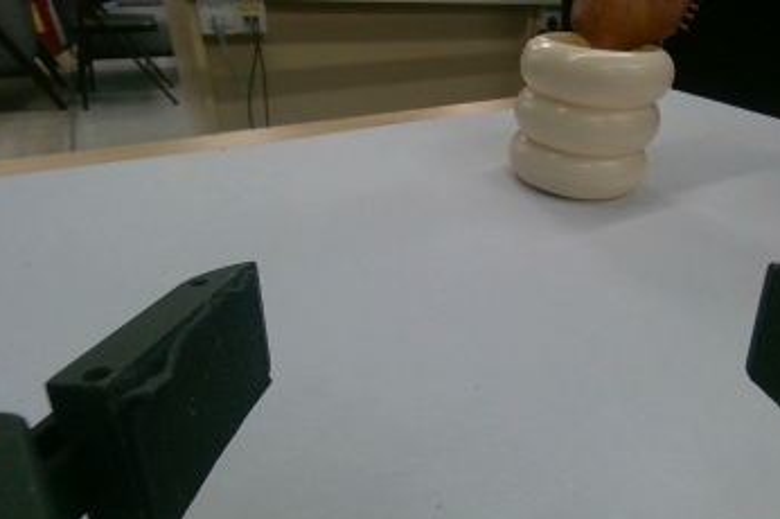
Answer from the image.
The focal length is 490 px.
Someone sharing the camera's viewpoint is told to glance toward the cream holder @ column 587, row 109. With 12 o'clock straight ahead, should they glance nearer 9 o'clock or 3 o'clock?
3 o'clock
Would the cream holder @ column 587, row 109 be on the left or right hand side of a person looking over the camera's shoulder?
right
